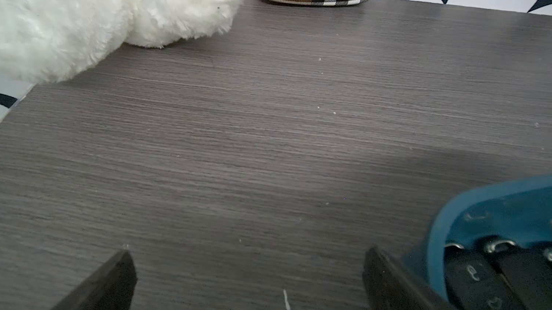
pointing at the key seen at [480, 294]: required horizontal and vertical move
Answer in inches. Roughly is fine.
Right: 5 inches, then down: 2 inches.
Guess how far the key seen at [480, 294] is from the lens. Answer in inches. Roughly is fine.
5 inches.
